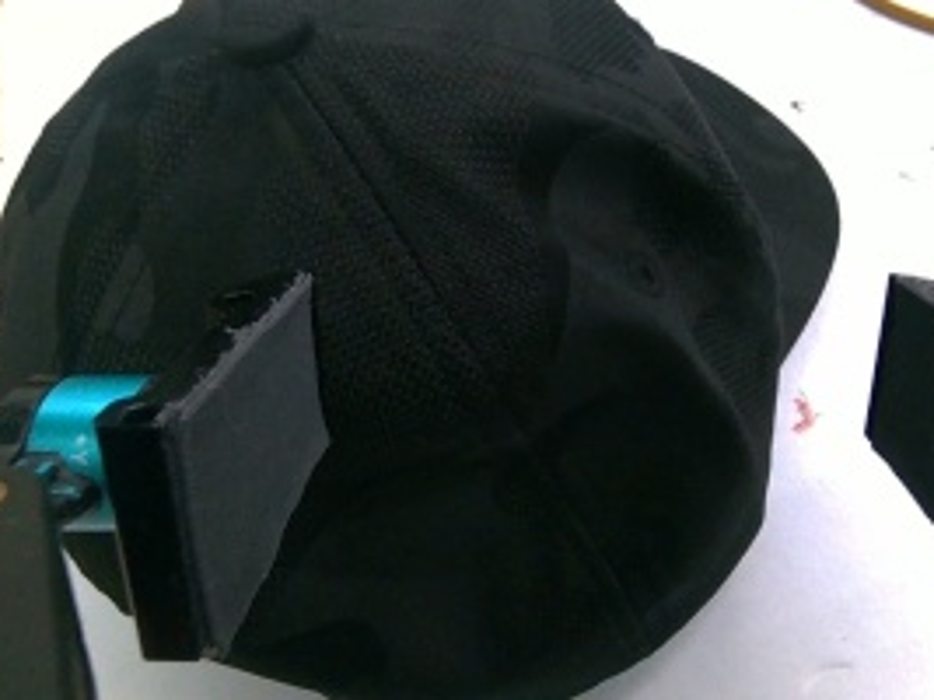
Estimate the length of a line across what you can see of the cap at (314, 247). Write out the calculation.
Physical span ≈ 16.3 cm
Opposite edges: (88, 77), (733, 564)
Apparent span = √((733 − 88)² + (564 − 77)²) = 808 px
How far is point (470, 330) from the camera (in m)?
0.120
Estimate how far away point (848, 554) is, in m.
0.193
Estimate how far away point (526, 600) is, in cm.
14.4
